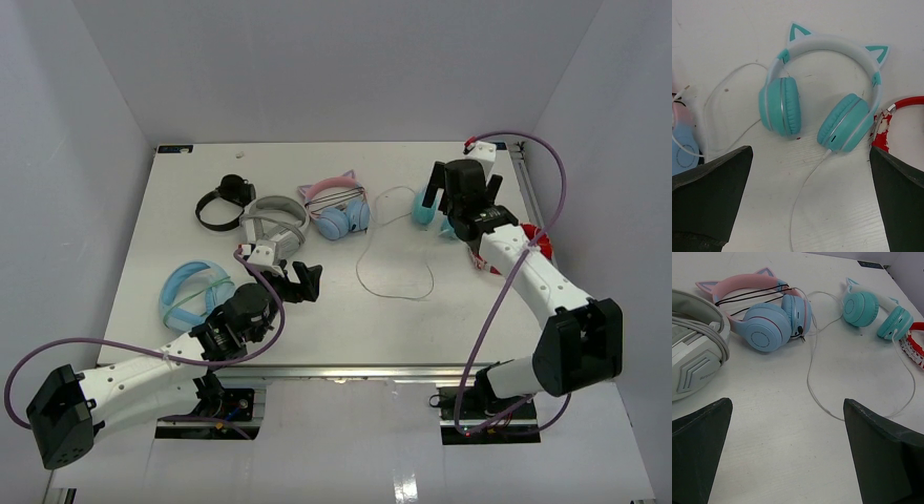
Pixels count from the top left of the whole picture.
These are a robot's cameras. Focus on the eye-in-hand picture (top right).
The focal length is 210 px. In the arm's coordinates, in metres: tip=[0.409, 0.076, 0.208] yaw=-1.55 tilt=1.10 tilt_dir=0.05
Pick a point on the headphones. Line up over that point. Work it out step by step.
Headphones: at (781, 106)
Going straight down, the gripper lands at: (822, 163)
Offset right in the image ~ -0.050 m
Offset up in the image ~ 0.068 m
Image right, in the arm's axes = (cos(yaw), sin(yaw)) = (cos(-1.55), sin(-1.55)) = (0.021, -1.000)
Image up, in the arm's axes = (-sin(yaw), cos(yaw)) = (1.000, 0.021)
Move = offset right * image right + offset up * image up = -0.050 * (0.021, -1.000) + 0.068 * (1.000, 0.021) = (0.067, 0.051) m
Target = tip + move = (0.409, 0.076) + (0.067, 0.051) = (0.476, 0.127) m
Distance to move = sqrt(0.067**2 + 0.051**2) = 0.084 m
Lined up before the move (within 0.02 m)? 0.084 >= 0.02, so no
